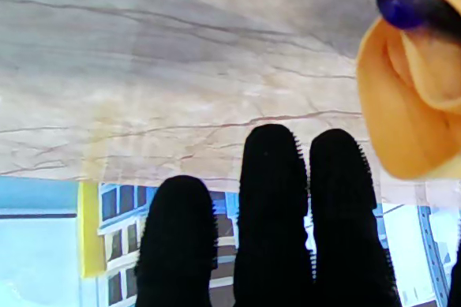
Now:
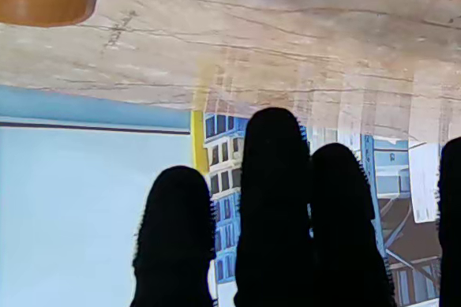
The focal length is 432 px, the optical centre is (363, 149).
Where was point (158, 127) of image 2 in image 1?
[28, 210]
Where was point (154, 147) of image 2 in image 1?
[22, 242]
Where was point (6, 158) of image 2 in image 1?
out of view
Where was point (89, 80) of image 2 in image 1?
out of view
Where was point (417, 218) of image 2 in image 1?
[406, 301]
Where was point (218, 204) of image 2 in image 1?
out of view
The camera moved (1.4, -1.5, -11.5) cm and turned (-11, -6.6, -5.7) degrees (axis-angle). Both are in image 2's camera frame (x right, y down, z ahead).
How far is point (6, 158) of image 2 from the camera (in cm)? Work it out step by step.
Same point in image 1: out of view, so can't triangulate
Estimated depth ≈ 34.2 cm
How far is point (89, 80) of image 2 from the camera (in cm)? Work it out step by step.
Same point in image 1: out of view, so can't triangulate
Estimated depth ≈ 31.9 cm
